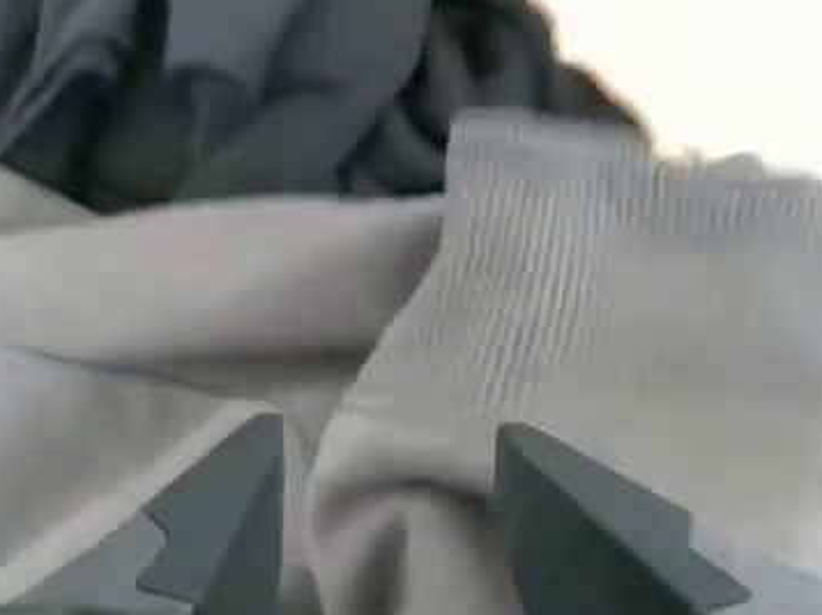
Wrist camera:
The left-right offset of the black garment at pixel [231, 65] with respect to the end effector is 36 mm left.
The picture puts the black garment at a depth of 205 mm.
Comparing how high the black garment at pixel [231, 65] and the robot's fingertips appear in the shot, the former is higher.
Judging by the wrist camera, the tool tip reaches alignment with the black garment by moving up.
